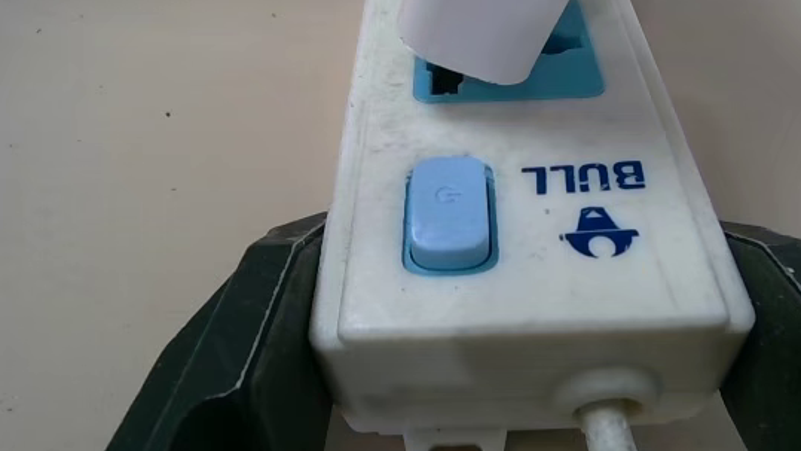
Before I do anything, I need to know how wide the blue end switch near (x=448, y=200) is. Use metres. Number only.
0.011
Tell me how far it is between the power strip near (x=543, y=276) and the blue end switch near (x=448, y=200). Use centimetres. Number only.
1.6
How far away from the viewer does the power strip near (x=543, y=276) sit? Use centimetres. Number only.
7.4
